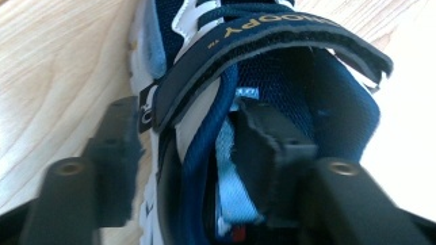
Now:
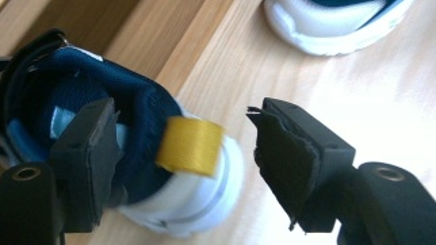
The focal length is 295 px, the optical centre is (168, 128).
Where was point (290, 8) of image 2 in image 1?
out of view
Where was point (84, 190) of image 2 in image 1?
on the gripper
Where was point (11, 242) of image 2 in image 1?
on the gripper
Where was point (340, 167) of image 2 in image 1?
on the gripper
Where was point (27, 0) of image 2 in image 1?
out of view
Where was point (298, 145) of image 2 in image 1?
on the gripper
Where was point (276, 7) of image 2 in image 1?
out of view
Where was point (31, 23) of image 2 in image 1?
out of view
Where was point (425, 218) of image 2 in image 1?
on the gripper
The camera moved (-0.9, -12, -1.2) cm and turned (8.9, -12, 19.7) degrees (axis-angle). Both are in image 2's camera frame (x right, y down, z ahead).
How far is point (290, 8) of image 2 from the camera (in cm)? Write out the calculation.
Match in image 1: out of view, so can't triangulate
Depth by eye ≈ 20.8 cm
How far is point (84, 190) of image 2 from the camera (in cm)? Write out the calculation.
Match in image 1: it moves with the camera, so can't triangulate
Depth by eye ≈ 7.9 cm
